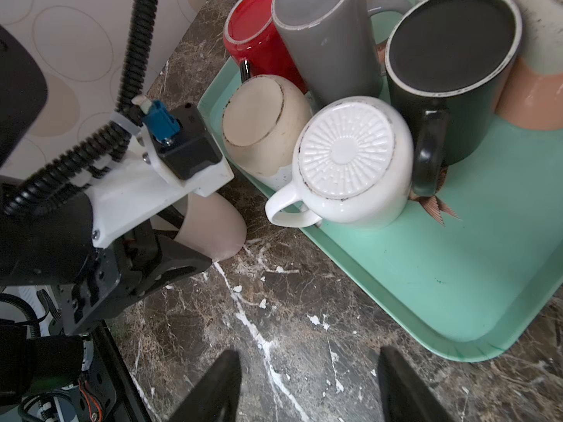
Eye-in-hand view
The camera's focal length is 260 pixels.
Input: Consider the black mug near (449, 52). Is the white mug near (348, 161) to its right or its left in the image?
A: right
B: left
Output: B: left
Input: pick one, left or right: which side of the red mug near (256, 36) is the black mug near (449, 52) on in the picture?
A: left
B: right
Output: B: right
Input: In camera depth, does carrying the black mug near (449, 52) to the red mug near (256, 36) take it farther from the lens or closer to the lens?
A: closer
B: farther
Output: B: farther
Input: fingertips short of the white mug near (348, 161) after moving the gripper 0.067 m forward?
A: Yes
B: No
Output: A: Yes
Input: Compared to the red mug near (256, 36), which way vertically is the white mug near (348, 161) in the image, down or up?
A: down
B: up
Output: A: down
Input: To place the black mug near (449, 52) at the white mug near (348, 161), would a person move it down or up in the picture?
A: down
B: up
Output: A: down
